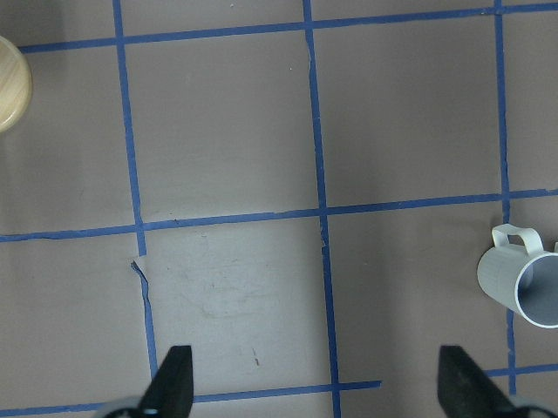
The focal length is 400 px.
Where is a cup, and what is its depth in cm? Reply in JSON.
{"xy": [518, 274], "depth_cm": 44.7}
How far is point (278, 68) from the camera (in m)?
0.519
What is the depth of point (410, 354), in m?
0.546
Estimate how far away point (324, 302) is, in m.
0.540
